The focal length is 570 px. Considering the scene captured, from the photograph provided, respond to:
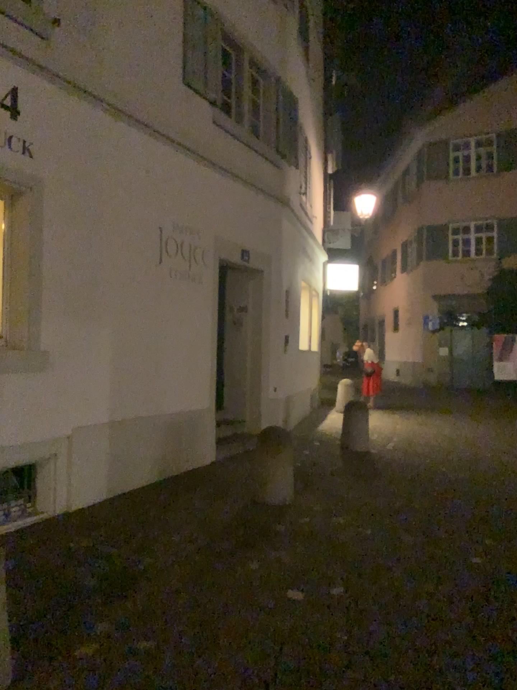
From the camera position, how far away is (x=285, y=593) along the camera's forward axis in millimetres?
3381

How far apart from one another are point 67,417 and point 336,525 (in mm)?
2371

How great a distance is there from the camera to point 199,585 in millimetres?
3439

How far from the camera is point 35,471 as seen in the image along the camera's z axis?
4527 mm

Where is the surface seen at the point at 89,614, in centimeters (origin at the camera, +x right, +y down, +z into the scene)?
(-90, 148, 306)

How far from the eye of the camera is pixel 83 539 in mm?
4152

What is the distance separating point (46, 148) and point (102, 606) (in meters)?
3.34

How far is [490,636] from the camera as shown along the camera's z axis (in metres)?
3.04

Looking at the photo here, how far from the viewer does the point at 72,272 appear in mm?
4754

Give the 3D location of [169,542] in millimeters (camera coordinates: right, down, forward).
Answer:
(-637, 1480, 4137)

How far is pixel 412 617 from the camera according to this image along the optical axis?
3.20 m

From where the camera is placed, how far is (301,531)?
14.6ft

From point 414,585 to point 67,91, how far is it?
14.7 feet

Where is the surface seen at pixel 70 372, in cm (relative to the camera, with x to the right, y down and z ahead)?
(-155, 29, 472)

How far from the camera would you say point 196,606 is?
10.4 ft
